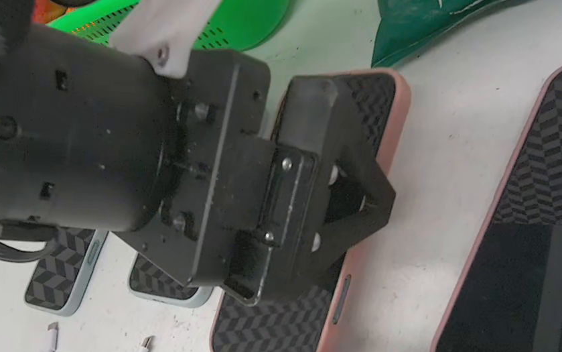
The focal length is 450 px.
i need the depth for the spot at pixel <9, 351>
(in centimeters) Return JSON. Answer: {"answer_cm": 32.4}
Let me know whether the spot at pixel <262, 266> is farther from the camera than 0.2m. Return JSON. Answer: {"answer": false}
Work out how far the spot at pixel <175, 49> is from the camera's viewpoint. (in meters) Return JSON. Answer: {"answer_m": 0.141}
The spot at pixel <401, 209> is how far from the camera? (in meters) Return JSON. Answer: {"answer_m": 0.246}
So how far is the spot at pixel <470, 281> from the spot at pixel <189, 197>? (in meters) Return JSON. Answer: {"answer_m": 0.130}
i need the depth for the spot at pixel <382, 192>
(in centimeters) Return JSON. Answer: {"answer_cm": 18.4}
